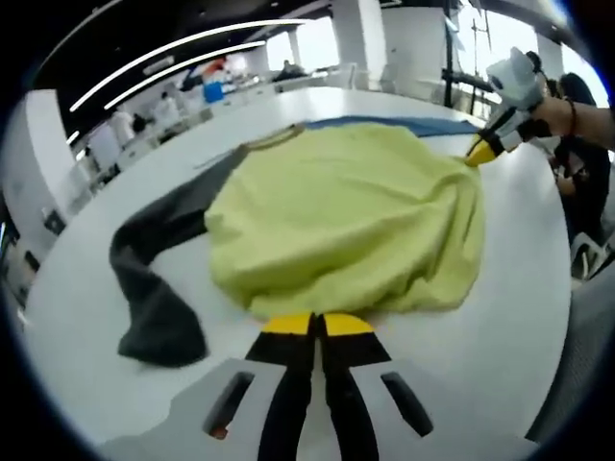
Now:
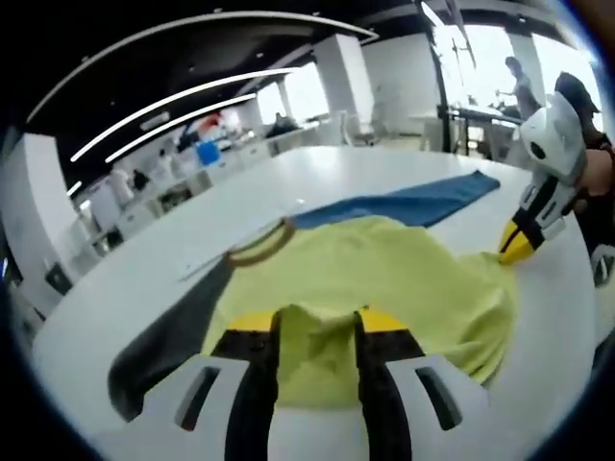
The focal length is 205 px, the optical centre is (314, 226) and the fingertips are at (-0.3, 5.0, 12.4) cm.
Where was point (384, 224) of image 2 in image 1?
[377, 126]
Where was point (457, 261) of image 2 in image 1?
[430, 154]
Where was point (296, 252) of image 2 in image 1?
[303, 142]
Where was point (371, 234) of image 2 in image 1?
[365, 132]
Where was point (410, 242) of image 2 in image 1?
[395, 138]
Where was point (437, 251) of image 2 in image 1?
[415, 144]
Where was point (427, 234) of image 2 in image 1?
[409, 133]
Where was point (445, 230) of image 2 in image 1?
[427, 140]
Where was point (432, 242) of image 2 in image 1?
[413, 138]
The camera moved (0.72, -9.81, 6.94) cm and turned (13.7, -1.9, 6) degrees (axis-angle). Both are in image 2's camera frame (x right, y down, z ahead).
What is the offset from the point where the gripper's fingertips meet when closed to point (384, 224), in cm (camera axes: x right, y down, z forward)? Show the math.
Match in image 1: (377, 126)
Lens distortion: too large to triangulate
Depth ≈ 26.2 cm
Right of the camera ≈ 9.4 cm
Down from the camera ≈ -0.3 cm
Offset = (right, down, depth) − fingertips = (9.4, -0.3, 26.2) − (-0.3, 5.0, 12.4) = (9.7, -5.3, 13.8) cm
Is that point where the fingertips would close? no
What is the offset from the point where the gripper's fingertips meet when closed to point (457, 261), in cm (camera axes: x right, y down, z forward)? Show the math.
Match in image 1: (430, 154)
Lens distortion: too large to triangulate
Depth ≈ 18.7 cm
Right of the camera ≈ 16.1 cm
Down from the camera ≈ 4.0 cm
Offset = (right, down, depth) − fingertips = (16.1, 4.0, 18.7) − (-0.3, 5.0, 12.4) = (16.4, -1.0, 6.3) cm
Is that point where the fingertips would close? no
